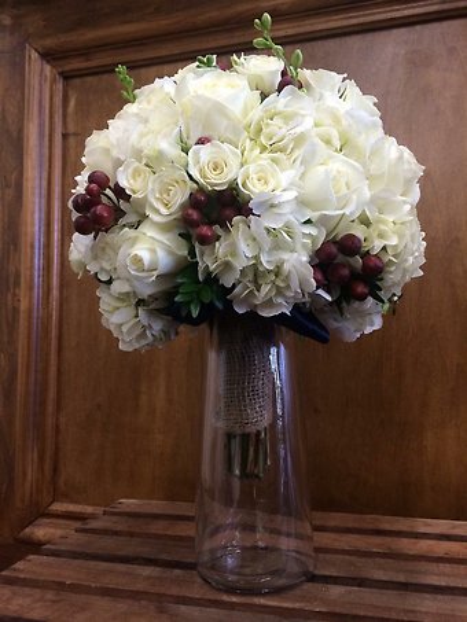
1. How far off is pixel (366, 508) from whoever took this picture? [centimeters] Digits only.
101.4
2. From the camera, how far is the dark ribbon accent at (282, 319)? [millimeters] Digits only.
775
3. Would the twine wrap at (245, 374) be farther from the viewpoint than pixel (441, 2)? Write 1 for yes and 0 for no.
0
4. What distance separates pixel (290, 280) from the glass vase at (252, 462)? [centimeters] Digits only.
16.5
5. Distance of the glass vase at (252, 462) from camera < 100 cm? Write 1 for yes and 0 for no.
1
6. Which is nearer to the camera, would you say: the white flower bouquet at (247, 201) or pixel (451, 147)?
white flower bouquet at (247, 201)
